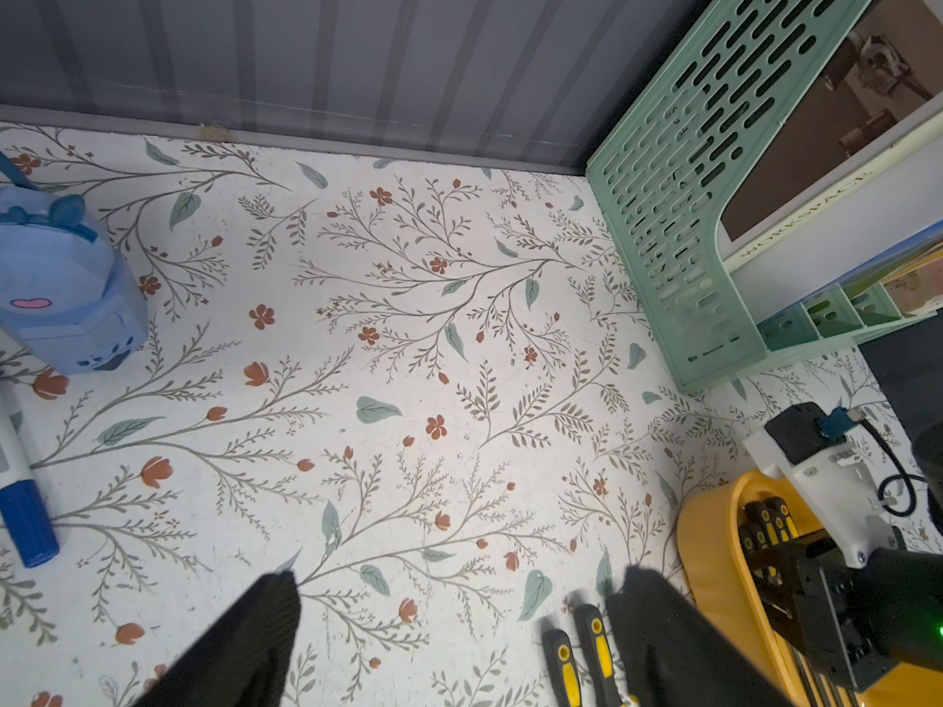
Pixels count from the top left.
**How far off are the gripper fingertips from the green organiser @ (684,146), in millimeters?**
roughly 402 millimeters

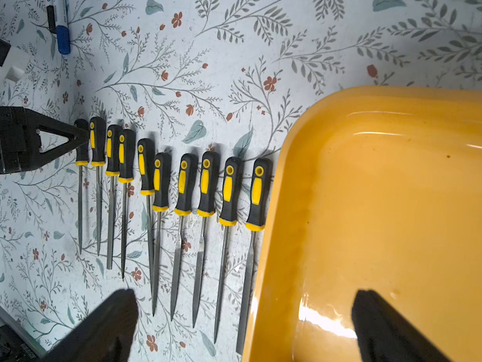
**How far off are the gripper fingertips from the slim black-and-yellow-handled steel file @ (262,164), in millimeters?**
roughly 144 millimeters

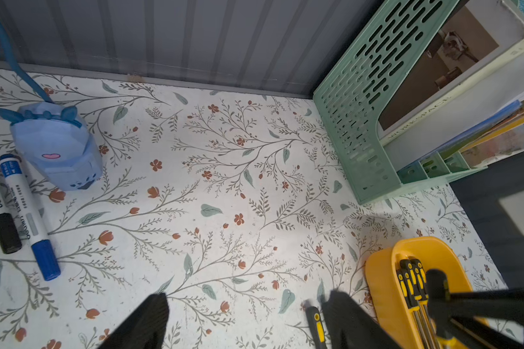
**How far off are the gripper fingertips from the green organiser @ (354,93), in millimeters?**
roughly 417 millimeters

